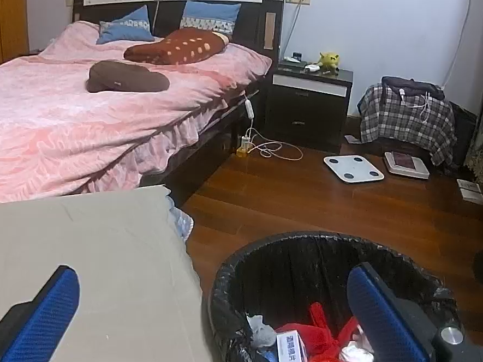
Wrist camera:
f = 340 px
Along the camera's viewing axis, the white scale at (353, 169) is 5.8 feet out.
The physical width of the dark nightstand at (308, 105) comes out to 1.6 feet.
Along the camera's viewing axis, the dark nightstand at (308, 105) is 6.3 feet out.
